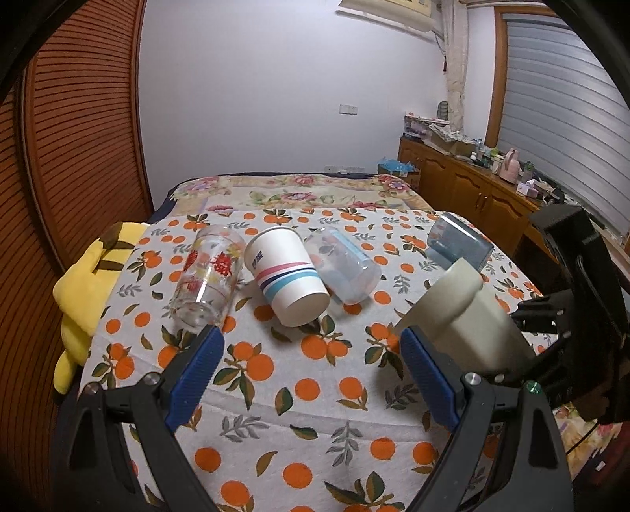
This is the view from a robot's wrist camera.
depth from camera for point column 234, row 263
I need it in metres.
~0.235 metres

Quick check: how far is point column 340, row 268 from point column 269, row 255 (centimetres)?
~7.2 centimetres

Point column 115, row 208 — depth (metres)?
~0.718 metres

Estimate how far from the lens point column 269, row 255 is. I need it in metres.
~0.228 metres

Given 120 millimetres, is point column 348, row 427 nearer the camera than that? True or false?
false

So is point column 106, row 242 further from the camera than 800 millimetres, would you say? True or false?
false

